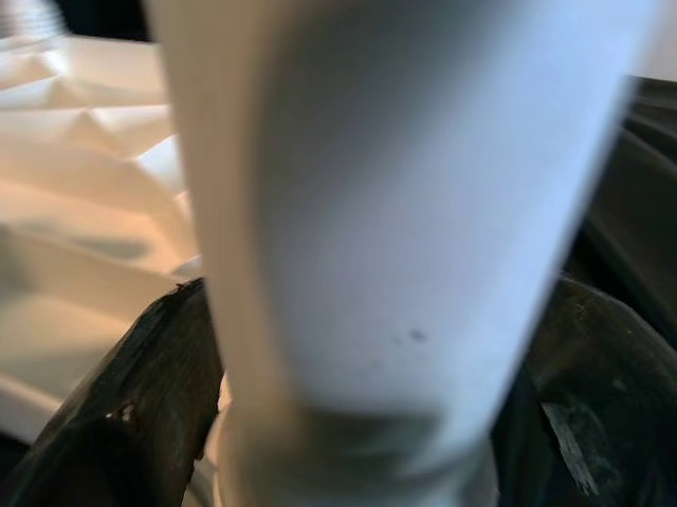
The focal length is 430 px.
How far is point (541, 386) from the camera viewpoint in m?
0.07

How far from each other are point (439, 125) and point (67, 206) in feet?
0.67

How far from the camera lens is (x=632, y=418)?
0.06 m

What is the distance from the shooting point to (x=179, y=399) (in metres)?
0.06

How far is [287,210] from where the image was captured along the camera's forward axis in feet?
0.14

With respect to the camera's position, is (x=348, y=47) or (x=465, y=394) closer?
(x=348, y=47)

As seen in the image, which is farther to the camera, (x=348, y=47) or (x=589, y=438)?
(x=589, y=438)

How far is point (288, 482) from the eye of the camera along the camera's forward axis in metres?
0.07

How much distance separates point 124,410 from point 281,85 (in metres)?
0.05

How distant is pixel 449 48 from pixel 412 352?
0.03 m

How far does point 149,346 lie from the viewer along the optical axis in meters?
0.06

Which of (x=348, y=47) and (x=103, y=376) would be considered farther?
(x=103, y=376)

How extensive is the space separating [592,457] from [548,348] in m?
0.02

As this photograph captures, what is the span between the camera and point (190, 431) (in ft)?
0.21

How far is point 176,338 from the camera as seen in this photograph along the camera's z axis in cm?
6.7

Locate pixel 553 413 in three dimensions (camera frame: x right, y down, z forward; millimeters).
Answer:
(34, 26, 67)

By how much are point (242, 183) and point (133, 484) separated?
4.8 cm

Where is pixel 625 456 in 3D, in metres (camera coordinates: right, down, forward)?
(0.041, 0.029, 0.060)

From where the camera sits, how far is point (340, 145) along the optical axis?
0.04 metres

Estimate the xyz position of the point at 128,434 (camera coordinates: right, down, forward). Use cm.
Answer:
(-2.8, 2.5, 5.7)

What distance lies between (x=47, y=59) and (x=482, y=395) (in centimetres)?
41.9
